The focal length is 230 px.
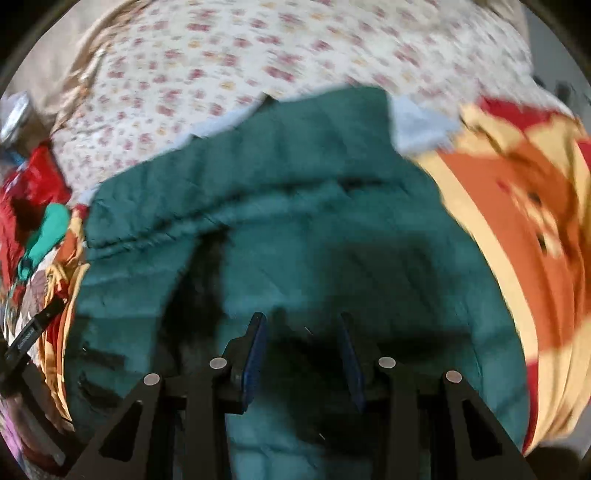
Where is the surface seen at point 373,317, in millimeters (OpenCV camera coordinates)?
(45, 34, 127)

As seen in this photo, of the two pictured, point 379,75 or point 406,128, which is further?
point 379,75

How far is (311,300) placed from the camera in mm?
142

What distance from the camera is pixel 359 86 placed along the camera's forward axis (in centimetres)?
21.7

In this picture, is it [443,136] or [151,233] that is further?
[443,136]

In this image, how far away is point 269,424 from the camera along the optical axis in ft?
0.350

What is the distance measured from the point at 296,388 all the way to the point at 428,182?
0.632 ft

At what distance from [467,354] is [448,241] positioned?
0.261 feet

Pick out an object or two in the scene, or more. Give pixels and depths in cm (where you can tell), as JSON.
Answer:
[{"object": "green jacket", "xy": [296, 185], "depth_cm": 18.4}, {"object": "blanket", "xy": [517, 222]}]

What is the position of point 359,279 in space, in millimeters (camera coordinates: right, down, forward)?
(40, 12, 143)

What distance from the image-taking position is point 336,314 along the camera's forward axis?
0.134m

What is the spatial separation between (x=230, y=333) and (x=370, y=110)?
235 mm

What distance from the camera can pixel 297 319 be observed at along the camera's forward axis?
0.138 metres

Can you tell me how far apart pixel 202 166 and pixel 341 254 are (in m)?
0.165

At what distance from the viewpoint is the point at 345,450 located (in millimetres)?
90

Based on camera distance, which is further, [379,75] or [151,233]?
[379,75]

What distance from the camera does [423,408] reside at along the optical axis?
0.060m

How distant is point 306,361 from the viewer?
12.3 centimetres
